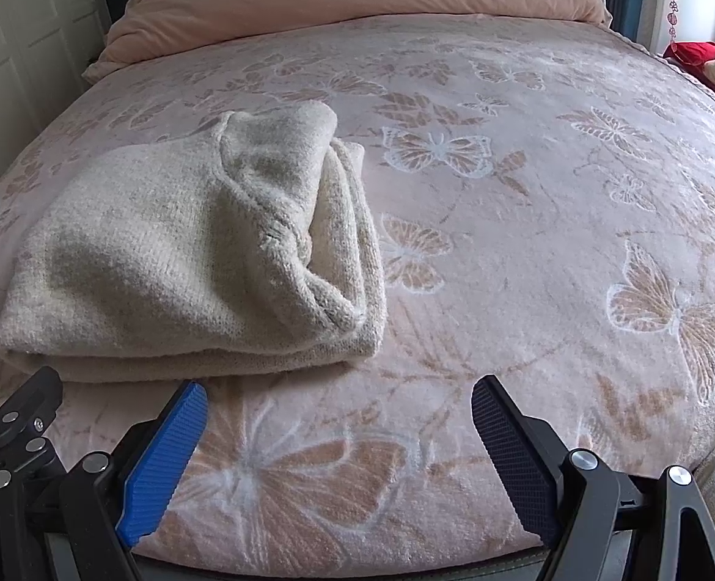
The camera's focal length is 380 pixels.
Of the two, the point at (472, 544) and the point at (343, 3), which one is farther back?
point at (343, 3)
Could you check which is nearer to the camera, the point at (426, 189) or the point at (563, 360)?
point at (563, 360)
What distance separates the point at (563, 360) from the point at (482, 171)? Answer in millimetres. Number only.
193
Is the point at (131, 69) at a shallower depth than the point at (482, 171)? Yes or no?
No
